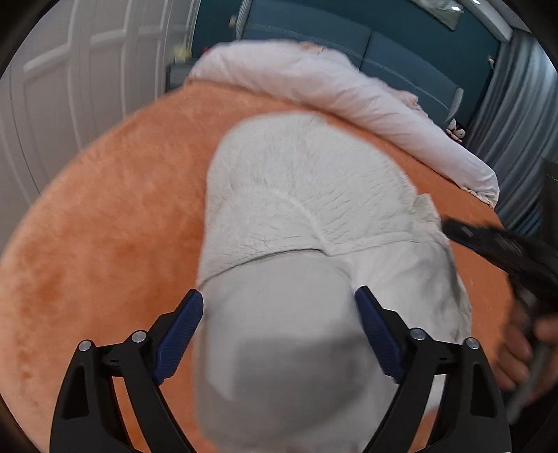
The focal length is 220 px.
depth to the spot at pixel (406, 79) ... 1.117 m
distance from the spot at pixel (406, 79) to the spot at pixel (143, 107) ... 1.957 m
the spot at pixel (217, 136) range from camera ... 0.409 m
camera range to the spot at pixel (314, 113) ... 0.684 m
